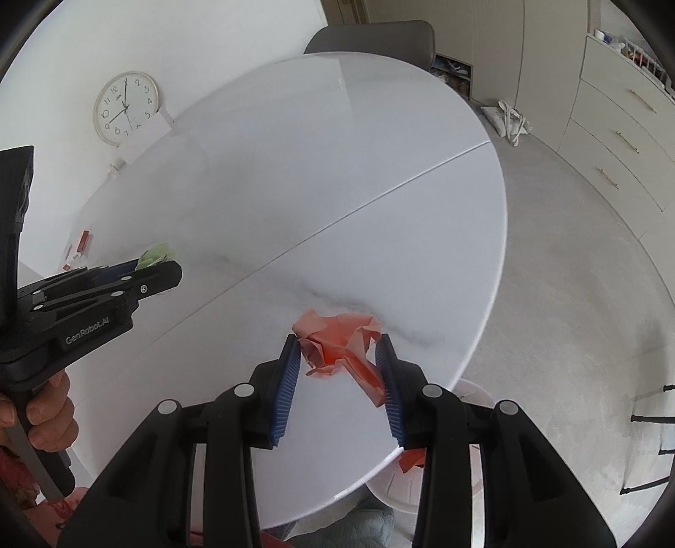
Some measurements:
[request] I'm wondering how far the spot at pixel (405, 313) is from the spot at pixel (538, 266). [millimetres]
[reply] 1077 mm
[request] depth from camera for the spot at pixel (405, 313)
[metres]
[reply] 0.216 m
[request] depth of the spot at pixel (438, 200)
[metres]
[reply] 0.258 m
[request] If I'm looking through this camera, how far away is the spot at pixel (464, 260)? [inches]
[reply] 8.8 in
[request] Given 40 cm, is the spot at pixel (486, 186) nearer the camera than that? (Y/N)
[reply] Y
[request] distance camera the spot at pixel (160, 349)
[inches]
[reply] 10.1 in
